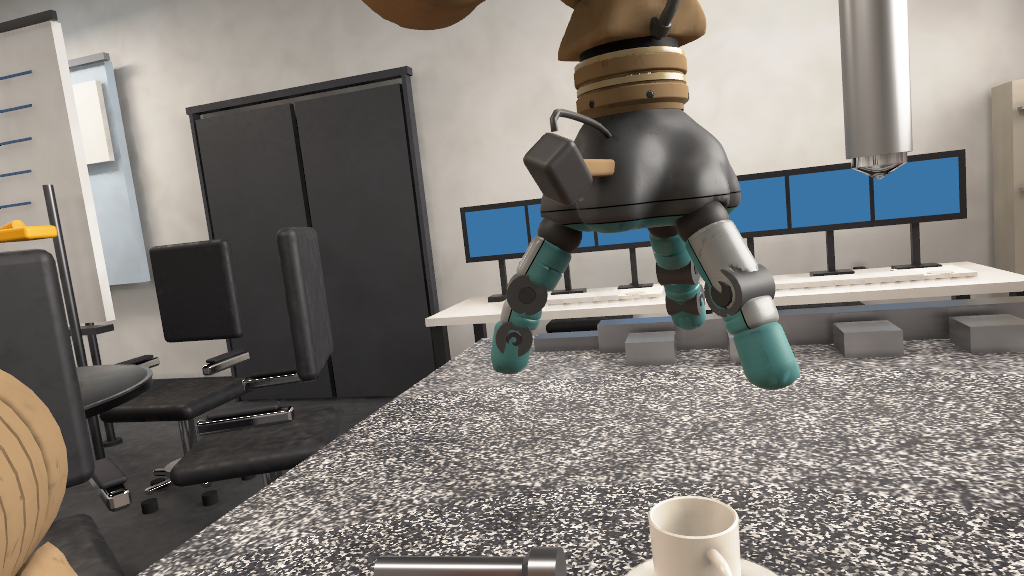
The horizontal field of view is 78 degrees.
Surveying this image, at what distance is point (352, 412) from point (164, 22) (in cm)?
325.7

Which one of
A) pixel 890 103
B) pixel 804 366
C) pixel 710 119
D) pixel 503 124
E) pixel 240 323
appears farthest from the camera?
pixel 503 124

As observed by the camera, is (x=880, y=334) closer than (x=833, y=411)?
No

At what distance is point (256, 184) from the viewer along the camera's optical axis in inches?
179.87

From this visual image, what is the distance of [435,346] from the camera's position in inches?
125.62

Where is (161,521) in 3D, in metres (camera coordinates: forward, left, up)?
(2.874, 1.602, -1.067)

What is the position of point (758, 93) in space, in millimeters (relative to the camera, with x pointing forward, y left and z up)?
(3691, -1447, 1142)

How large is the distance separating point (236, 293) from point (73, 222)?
4.125 ft

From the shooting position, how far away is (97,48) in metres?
4.92

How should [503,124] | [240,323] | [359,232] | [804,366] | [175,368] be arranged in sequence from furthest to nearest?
[175,368] > [359,232] > [503,124] > [240,323] > [804,366]

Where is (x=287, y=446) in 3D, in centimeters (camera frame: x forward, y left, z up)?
(212.6, 75.9, -53.6)

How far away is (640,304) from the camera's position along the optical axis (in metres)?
2.88

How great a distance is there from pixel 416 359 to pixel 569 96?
80.70 inches

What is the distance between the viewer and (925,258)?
3.58m

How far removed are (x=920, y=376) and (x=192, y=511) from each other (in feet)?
9.82

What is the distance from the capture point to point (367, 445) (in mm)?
1220

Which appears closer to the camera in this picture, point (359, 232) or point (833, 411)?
point (833, 411)

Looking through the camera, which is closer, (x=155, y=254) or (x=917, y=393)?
(x=917, y=393)

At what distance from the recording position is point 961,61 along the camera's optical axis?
339.8cm

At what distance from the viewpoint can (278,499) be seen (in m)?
1.01

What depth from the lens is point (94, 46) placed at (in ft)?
16.18

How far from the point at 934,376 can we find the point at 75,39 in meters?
6.07

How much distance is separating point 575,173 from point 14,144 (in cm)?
457.9
